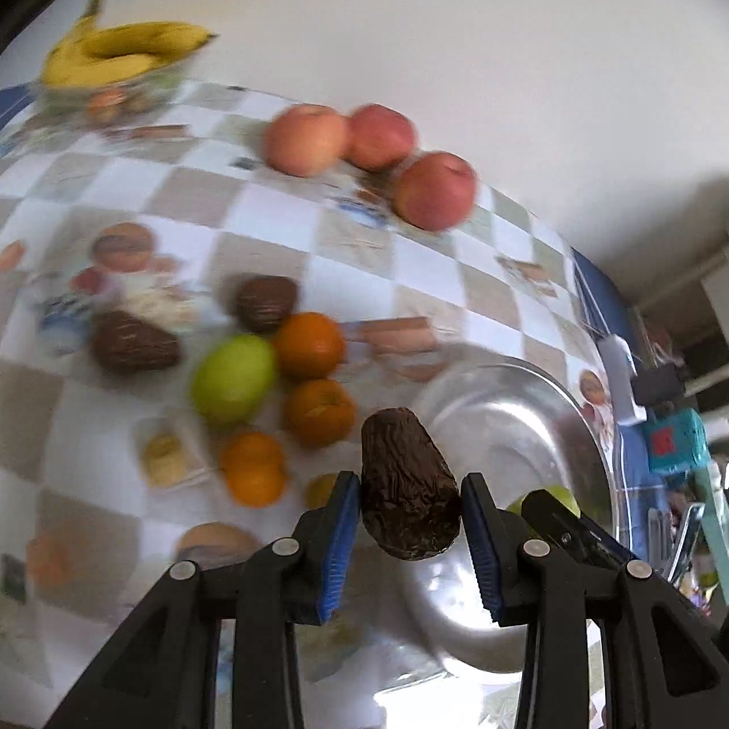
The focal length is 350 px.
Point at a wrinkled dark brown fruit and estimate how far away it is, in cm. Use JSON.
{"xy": [411, 498], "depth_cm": 11.3}
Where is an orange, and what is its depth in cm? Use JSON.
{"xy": [309, 343], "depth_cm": 17.9}
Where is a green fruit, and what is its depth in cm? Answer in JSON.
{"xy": [230, 385], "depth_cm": 14.8}
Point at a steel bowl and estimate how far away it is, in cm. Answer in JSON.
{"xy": [503, 421], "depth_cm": 27.4}
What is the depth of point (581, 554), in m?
0.11
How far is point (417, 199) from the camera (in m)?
0.28
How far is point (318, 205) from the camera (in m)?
0.25
